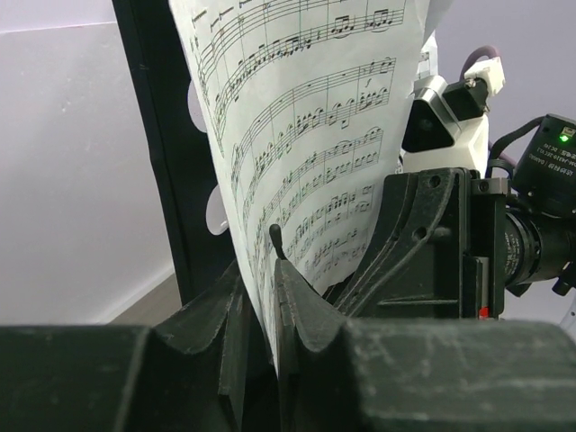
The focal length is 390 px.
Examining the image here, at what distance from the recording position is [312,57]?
18.9cm

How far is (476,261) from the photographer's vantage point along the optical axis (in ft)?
0.692

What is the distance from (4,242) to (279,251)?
2.000ft

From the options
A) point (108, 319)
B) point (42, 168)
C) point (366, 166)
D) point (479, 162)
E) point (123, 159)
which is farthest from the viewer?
point (108, 319)

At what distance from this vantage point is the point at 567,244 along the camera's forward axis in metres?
0.286

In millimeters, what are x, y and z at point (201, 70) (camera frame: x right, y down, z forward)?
(-24, -39, 104)

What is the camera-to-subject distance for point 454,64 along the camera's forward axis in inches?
28.11

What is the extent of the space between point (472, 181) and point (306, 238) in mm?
102

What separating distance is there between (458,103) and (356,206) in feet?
0.293

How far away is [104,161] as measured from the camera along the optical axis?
721 mm

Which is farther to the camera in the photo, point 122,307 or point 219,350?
point 122,307

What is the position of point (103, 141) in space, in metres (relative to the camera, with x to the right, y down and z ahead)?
(-0.345, -0.139, 0.705)

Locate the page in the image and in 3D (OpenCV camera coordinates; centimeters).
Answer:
[309,118], at (1.1, -5.1, 20.6)

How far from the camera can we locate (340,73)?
206 millimetres

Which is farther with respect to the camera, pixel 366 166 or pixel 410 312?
pixel 366 166

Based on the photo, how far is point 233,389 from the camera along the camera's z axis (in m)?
0.087

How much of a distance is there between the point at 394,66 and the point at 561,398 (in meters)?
0.219

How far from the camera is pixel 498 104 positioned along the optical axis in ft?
2.327
